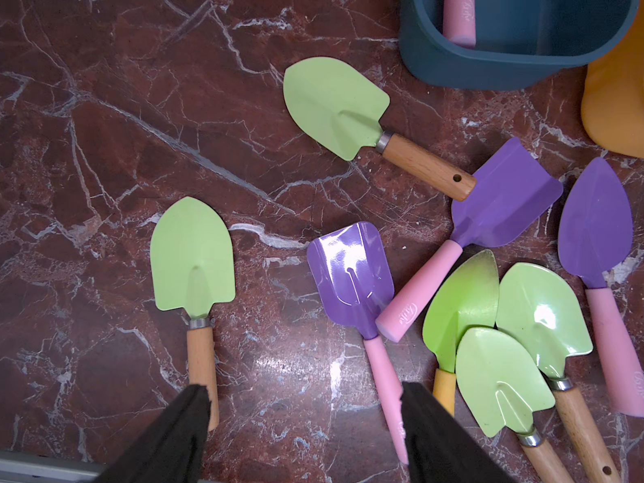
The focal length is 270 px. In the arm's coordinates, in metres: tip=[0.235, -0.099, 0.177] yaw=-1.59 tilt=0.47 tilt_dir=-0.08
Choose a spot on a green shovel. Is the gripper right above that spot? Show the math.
Green shovel: pixel (192, 258)
Where the gripper would land: (297, 299)
Error right in the image ~ -0.099 m
Error up in the image ~ 0.036 m
Image right, in the arm's axes = (cos(yaw), sin(yaw)) = (cos(-1.59), sin(-1.59)) = (-0.019, -1.000)
Image up, in the arm's axes = (-sin(yaw), cos(yaw)) = (1.000, -0.019)
Move = error right * image right + error up * image up = -0.099 * (-0.019, -1.000) + 0.036 * (1.000, -0.019) = (0.038, 0.098) m
Goal = tip + move = (0.235, -0.099) + (0.038, 0.098) = (0.273, -0.001) m
Length of the move = sqrt(0.038**2 + 0.098**2) = 0.105 m
Lined up (within 0.02 m)? 0.105 >= 0.02, so no
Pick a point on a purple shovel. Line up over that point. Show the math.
Purple shovel: pixel (596, 222)
Where the gripper would land: (297, 299)
Error right in the image ~ 0.285 m
Error up in the image ~ 0.067 m
Image right, in the arm's axes = (cos(yaw), sin(yaw)) = (cos(-1.59), sin(-1.59)) = (-0.019, -1.000)
Image up, in the arm's axes = (-sin(yaw), cos(yaw)) = (1.000, -0.019)
Move = error right * image right + error up * image up = 0.285 * (-0.019, -1.000) + 0.067 * (1.000, -0.019) = (0.062, -0.286) m
Goal = tip + move = (0.235, -0.099) + (0.062, -0.286) = (0.297, -0.385) m
Length of the move = sqrt(0.062**2 + (-0.286)**2) = 0.293 m
Lined up before moving (within 0.02 m)? 0.293 >= 0.02, so no
